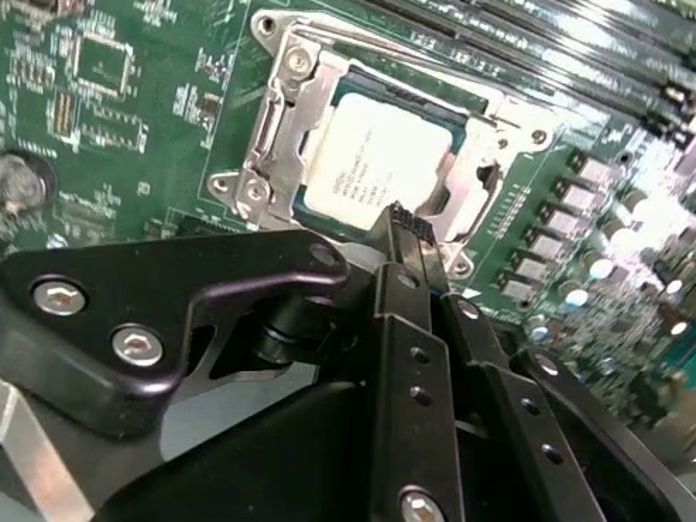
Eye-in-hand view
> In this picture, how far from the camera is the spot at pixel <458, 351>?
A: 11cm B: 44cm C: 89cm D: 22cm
A
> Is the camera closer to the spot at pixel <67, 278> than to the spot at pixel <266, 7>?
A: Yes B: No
A
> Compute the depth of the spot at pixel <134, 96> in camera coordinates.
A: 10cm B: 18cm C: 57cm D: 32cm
B
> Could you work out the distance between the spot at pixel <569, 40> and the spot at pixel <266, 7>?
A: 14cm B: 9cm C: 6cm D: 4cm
B
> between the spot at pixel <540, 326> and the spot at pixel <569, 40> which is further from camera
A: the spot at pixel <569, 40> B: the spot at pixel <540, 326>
B
